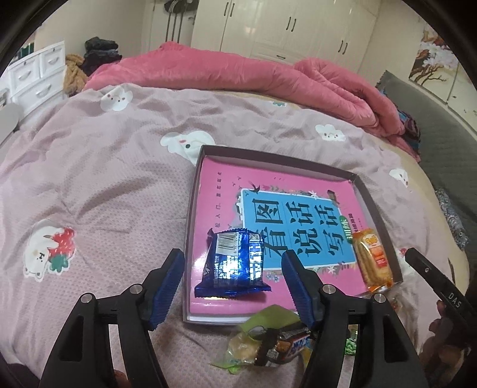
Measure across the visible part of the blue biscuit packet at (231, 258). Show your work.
True span ≈ 6.6 cm
Edges: (230, 229), (233, 297)
Span in pixels = √((233 - 230)² + (297 - 229)²) = 68 px
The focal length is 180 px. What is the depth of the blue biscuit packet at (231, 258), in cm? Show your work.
Distance from the camera = focal length · true span / span in pixels = 180 · 6.6 / 68 = 17.5 cm
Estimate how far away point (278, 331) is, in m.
0.11
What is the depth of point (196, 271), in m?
0.17
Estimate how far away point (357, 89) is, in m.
0.65
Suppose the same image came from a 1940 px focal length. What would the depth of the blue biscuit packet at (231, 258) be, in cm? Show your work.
Distance from the camera = focal length · true span / span in pixels = 1940 · 6.6 / 68 = 188.3 cm
